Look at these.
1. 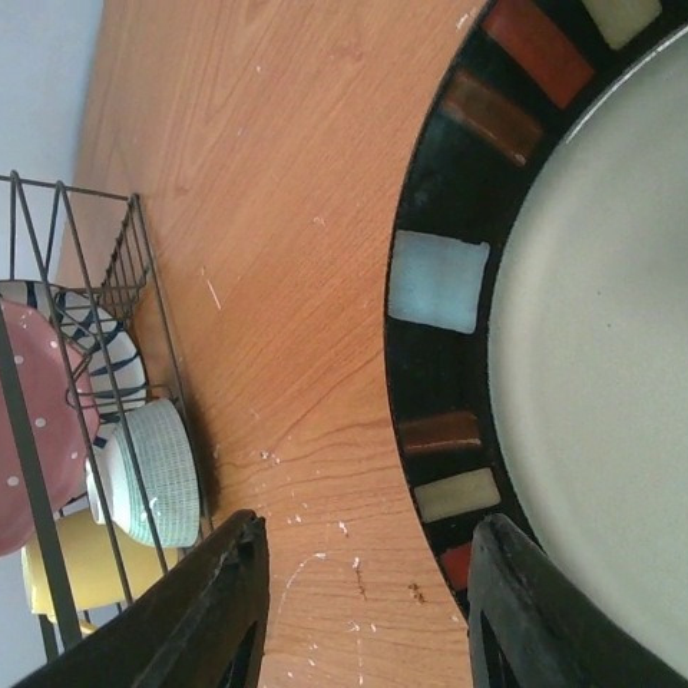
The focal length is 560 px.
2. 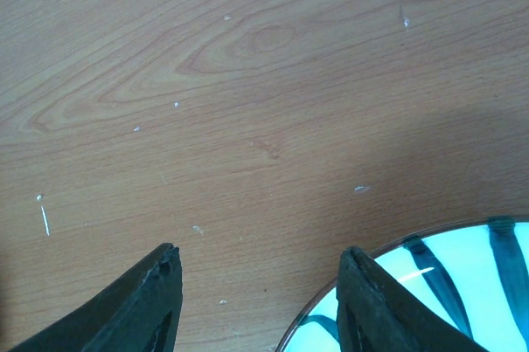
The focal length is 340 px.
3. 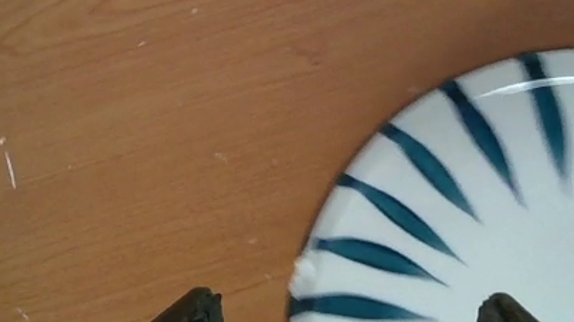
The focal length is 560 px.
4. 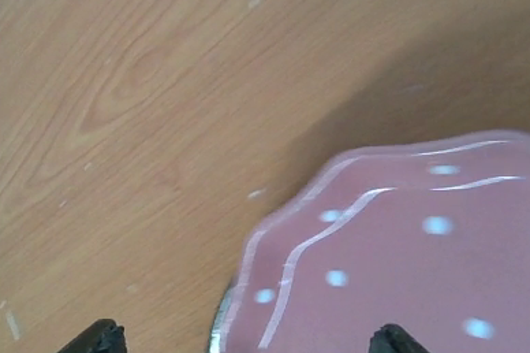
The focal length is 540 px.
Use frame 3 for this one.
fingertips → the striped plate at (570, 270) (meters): 0.120
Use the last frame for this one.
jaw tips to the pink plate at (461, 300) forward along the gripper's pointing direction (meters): 0.064
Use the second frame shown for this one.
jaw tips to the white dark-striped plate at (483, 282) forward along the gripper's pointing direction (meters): 0.018
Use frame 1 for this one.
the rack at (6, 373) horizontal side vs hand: left
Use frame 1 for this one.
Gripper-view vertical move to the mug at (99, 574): down
